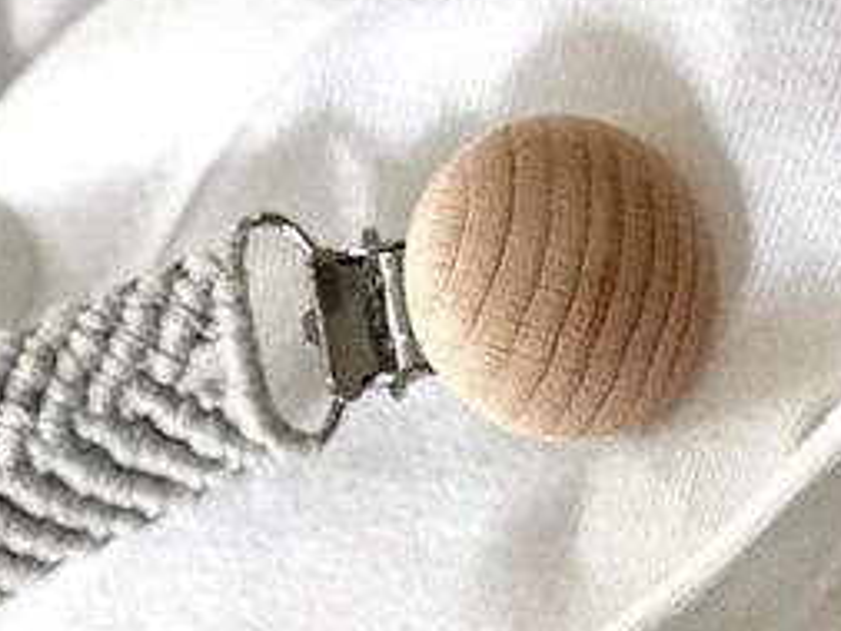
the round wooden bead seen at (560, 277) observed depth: 45.3 cm
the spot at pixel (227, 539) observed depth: 48.1 cm
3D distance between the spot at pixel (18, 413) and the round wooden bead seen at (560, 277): 5.3 cm
